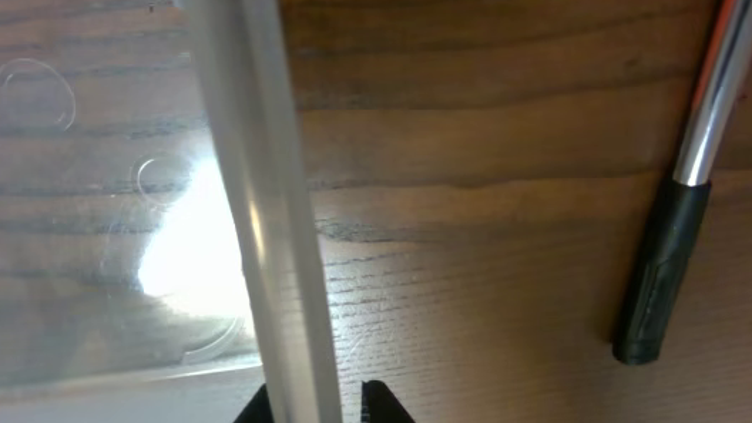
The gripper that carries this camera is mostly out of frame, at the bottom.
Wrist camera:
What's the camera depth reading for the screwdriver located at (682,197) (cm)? 14.8 cm
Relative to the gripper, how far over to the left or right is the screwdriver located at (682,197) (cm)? 11.6 cm to the right
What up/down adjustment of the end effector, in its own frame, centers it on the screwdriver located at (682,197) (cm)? 2.5 cm up
